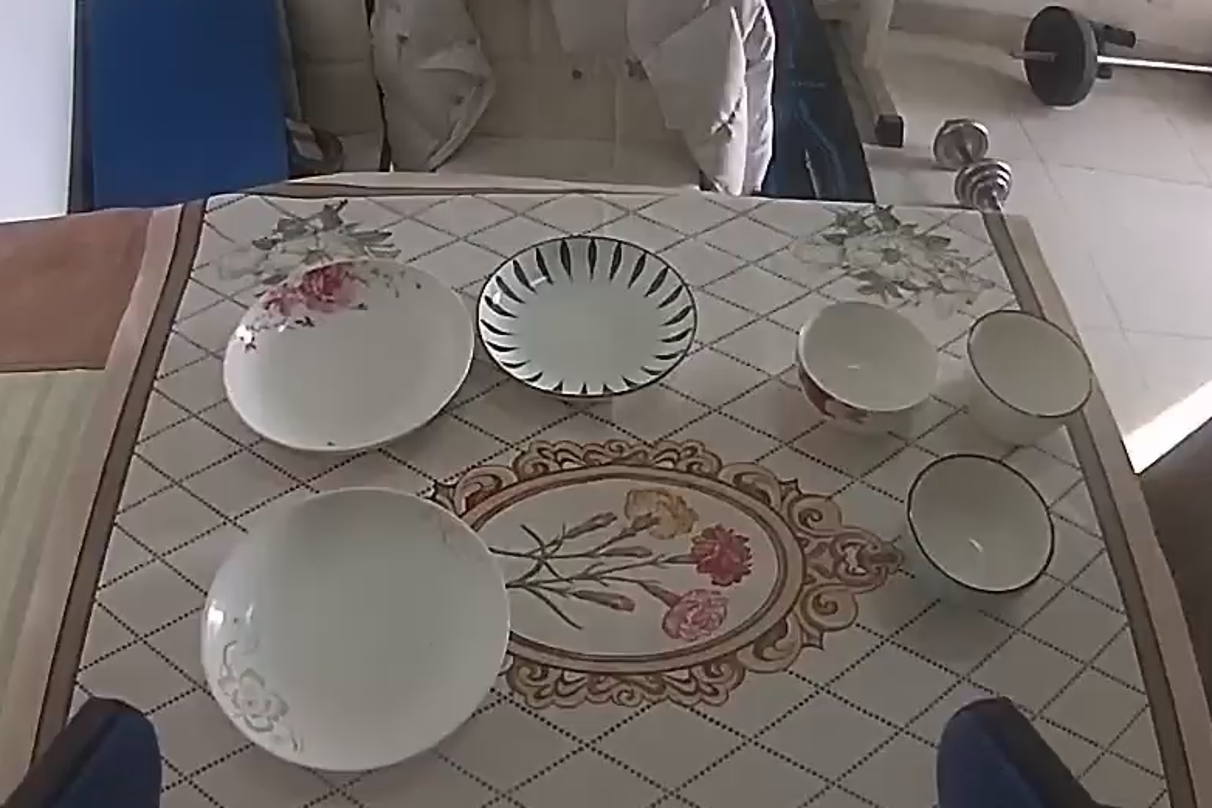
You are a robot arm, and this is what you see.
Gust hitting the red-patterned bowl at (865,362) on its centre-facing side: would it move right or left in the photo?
right
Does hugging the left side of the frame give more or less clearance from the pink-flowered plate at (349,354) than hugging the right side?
less
